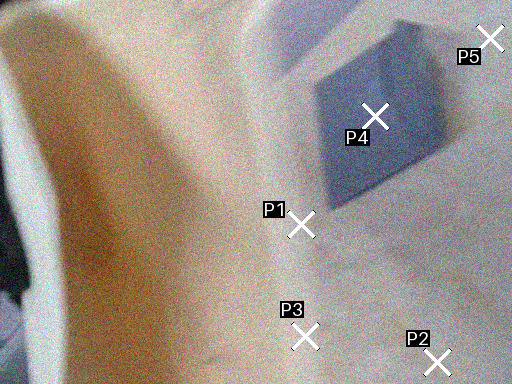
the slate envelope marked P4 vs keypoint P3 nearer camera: Keypoint P3
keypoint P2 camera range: 34 cm
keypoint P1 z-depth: 52 cm
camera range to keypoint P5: 50 cm
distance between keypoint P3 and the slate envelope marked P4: 23 cm
